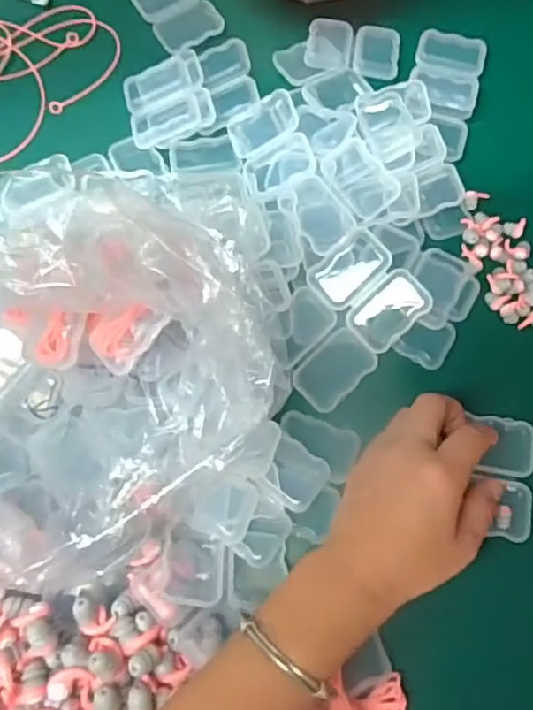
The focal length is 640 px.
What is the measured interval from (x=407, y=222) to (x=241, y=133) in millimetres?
150

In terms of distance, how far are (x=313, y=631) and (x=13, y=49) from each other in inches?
19.60

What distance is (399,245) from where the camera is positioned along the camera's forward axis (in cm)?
45.7

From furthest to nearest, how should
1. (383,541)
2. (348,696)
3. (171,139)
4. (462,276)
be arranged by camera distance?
(171,139), (462,276), (348,696), (383,541)

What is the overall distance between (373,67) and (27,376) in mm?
352

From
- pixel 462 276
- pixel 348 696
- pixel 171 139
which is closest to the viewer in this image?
pixel 348 696

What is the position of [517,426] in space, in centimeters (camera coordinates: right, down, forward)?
(17.0, 4.8, 43.0)

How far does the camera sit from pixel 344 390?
0.439 meters

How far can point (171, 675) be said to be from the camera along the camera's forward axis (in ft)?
1.234

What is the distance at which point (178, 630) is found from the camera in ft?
1.229

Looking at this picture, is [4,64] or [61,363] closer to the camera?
[61,363]

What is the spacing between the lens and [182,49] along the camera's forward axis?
1.672 feet

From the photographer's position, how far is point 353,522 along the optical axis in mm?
364

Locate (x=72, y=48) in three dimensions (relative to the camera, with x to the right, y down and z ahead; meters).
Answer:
(-0.164, -0.259, 0.527)

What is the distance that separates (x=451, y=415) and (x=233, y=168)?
24.6cm

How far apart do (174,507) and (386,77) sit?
365 mm

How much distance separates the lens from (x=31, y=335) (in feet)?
1.300

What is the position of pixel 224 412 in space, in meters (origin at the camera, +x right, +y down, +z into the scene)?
(-0.024, 0.033, 0.381)

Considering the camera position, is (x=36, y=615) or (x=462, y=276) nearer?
(x=36, y=615)

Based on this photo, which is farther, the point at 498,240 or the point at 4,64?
the point at 4,64

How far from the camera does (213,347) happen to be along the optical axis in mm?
360

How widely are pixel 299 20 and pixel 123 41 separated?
15.1 cm

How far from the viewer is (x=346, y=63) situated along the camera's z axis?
0.498m
